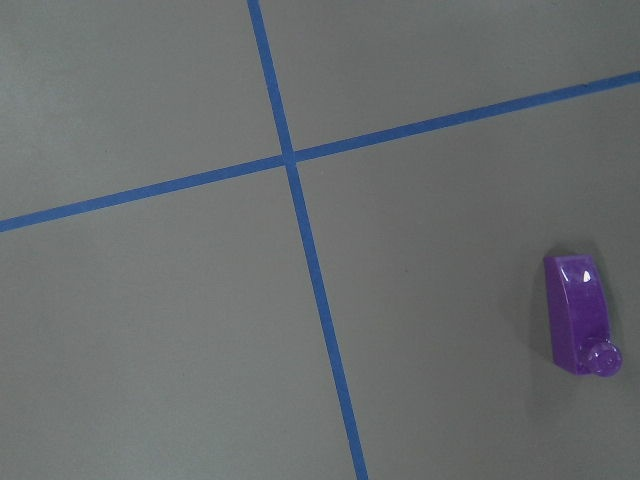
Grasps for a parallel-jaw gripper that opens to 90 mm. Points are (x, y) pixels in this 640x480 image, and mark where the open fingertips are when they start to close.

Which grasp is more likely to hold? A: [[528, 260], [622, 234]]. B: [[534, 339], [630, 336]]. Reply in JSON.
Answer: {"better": "B", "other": "off_balance"}

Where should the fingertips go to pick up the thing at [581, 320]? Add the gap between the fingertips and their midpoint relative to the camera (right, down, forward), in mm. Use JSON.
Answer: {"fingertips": [[545, 315], [612, 307]], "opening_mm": 56, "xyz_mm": [214, 57, 384]}

